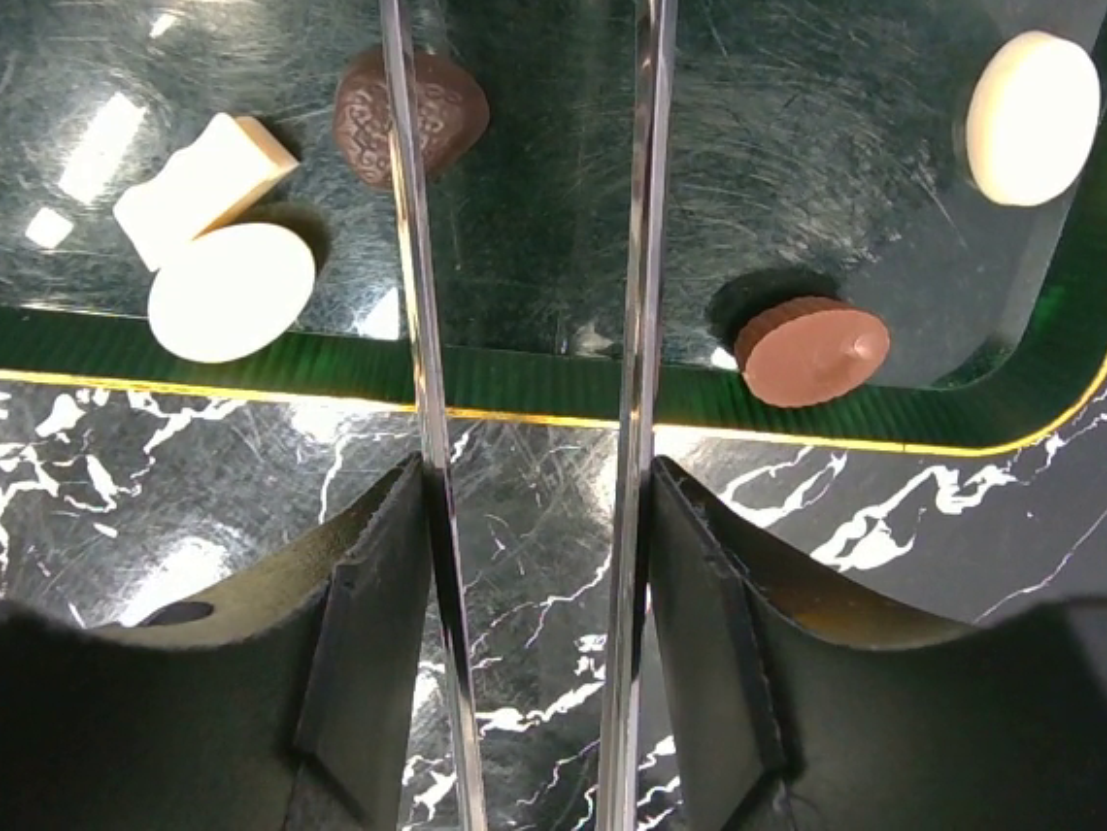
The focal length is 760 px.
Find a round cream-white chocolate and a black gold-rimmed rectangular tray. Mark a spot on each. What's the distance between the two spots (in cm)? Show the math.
Round cream-white chocolate: at (1032, 121), depth ~ 17.5 cm
Black gold-rimmed rectangular tray: at (86, 30), depth ~ 16.3 cm
Difference in the image plane ~ 21.4 cm
Depth difference = 17.5 - 16.3 = 1.2 cm
Distance = sqrt(difference in the image plane**2 + depth difference**2) = sqrt(21.4**2 + 1.2**2) = 21.4 cm
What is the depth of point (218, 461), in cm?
20.8
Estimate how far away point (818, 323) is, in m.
0.181
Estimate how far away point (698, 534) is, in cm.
10.1
